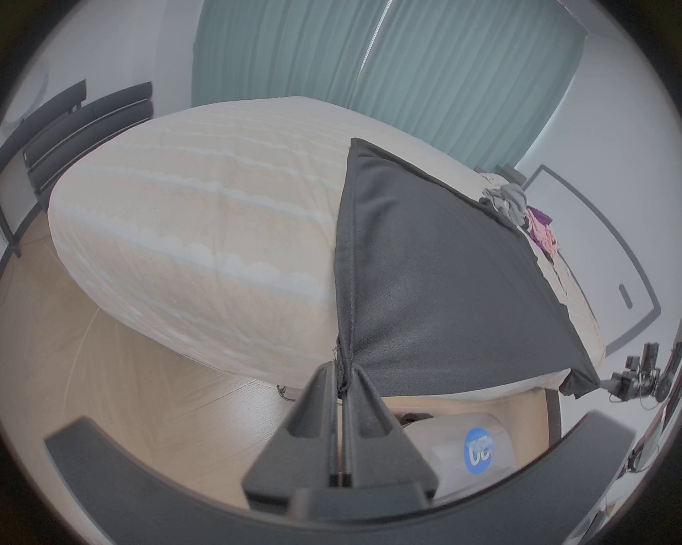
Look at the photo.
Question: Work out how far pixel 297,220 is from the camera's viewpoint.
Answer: 165 mm

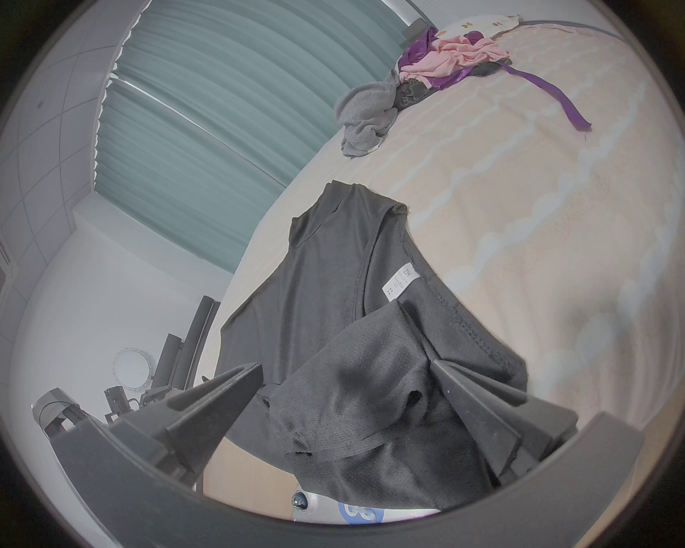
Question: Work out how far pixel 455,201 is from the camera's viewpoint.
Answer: 135 mm

